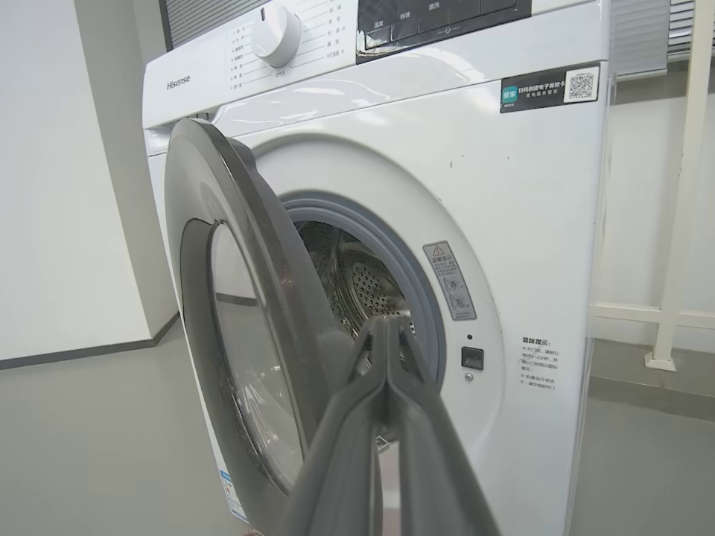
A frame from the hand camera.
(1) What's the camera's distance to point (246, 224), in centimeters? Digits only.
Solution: 21.3
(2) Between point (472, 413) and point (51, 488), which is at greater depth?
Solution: point (51, 488)
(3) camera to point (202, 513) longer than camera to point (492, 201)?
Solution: yes
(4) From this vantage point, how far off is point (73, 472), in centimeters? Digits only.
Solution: 91.3
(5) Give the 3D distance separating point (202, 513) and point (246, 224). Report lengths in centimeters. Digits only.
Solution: 79.9
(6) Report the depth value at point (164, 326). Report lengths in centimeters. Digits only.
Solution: 176.5
